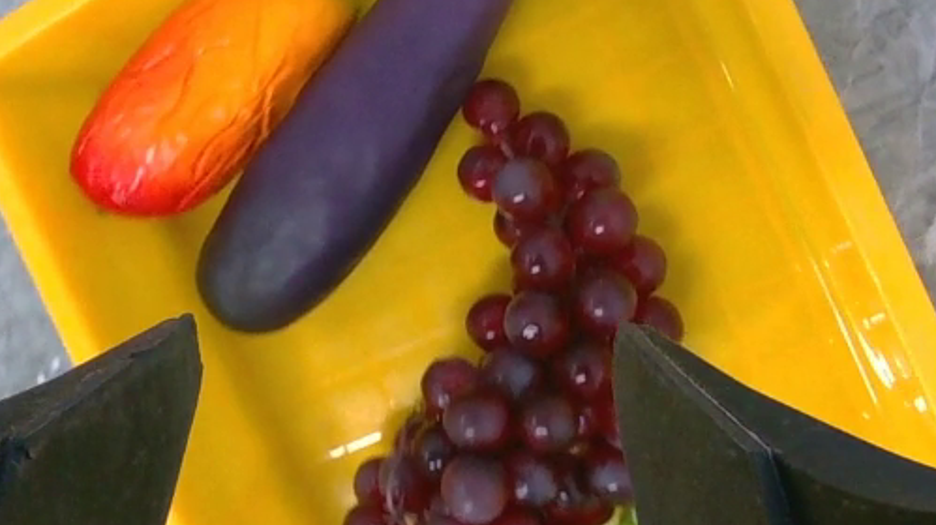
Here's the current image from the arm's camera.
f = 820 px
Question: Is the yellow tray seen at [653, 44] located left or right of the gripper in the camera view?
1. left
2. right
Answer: 2

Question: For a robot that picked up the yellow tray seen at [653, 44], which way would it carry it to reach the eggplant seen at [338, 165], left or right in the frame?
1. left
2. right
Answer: 1

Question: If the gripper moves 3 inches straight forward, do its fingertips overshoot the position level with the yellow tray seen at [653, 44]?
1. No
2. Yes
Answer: 1

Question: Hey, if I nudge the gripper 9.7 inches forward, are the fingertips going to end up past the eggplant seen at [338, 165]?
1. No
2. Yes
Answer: 2

